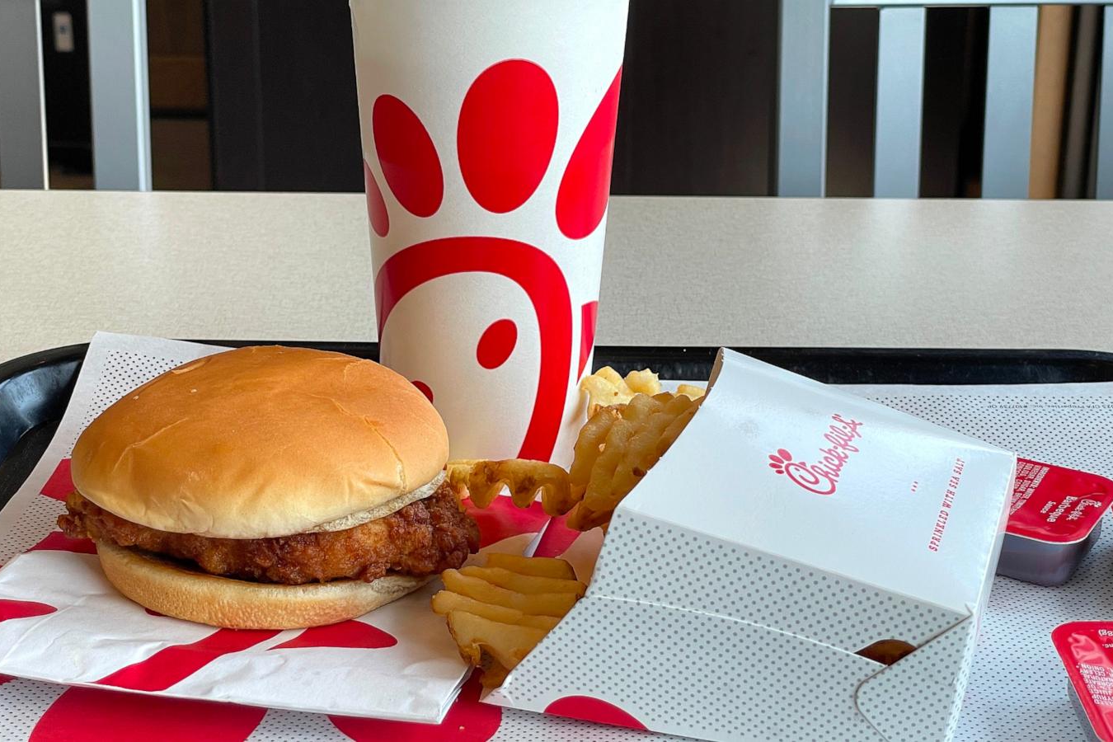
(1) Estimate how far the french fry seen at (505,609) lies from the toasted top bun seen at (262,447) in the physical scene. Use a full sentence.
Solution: The real-world distance between the toasted top bun seen at (262,447) and the french fry seen at (505,609) is approximately 81 millimetres.
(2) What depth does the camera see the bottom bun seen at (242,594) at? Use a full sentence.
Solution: The camera sees the bottom bun seen at (242,594) at a depth of 502 millimetres.
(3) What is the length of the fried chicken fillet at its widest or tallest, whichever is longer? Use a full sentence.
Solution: The longest measurement of the fried chicken fillet is around 119 millimetres.
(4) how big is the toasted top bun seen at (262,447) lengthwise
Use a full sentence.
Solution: Along its longest axis, the toasted top bun seen at (262,447) measures 106 millimetres.
